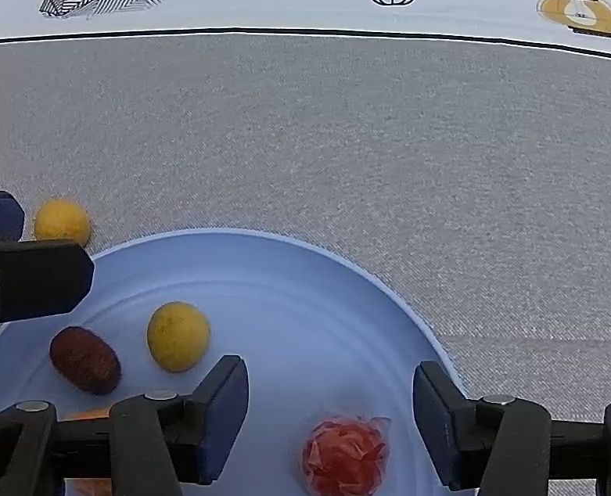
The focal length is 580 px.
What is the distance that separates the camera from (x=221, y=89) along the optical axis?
0.34m

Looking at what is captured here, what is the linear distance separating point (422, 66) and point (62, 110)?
22.5cm

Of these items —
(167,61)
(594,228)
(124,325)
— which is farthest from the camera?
(167,61)

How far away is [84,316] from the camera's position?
9.51 inches

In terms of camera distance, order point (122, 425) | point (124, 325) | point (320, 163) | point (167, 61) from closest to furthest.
point (122, 425) < point (124, 325) < point (320, 163) < point (167, 61)

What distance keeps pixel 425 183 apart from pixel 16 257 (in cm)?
21.2

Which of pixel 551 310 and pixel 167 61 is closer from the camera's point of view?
pixel 551 310

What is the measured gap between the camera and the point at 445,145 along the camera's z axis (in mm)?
303

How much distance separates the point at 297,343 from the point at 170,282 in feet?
0.20

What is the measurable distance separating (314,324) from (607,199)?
0.17 metres

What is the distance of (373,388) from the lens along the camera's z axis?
22.2 cm

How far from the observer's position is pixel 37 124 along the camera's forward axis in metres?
0.34

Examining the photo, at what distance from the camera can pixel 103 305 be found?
244 mm

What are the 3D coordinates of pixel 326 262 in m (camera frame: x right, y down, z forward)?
(0.008, 0.006, 0.235)

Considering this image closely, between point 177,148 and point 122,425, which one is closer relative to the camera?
point 122,425

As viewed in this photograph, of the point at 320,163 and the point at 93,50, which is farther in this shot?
the point at 93,50

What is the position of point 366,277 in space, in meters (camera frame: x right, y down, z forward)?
(0.024, 0.011, 0.228)

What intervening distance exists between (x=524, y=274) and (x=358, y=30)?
20.3 cm

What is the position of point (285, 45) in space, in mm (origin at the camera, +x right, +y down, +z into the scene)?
(-13, -129, 361)

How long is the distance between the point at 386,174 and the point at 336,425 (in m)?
0.14

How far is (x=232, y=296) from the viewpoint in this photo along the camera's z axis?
24.7 centimetres

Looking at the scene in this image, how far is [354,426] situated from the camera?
0.20m

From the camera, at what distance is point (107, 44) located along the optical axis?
1.243 feet
